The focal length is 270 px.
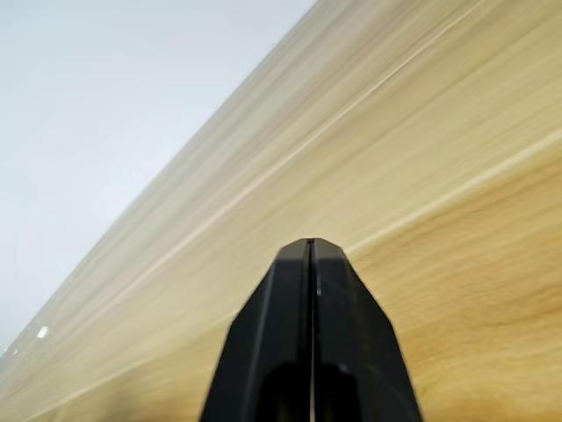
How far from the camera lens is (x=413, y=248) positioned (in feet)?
0.353

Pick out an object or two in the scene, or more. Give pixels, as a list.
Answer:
- light wooden plank table (439, 158)
- pale wall (106, 88)

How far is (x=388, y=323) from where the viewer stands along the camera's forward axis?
0.065m

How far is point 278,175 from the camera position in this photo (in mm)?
221

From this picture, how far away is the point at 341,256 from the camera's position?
8.1 centimetres

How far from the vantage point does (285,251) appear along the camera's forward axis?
0.083m

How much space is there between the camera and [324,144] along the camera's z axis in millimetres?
198

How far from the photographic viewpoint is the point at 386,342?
0.199 ft
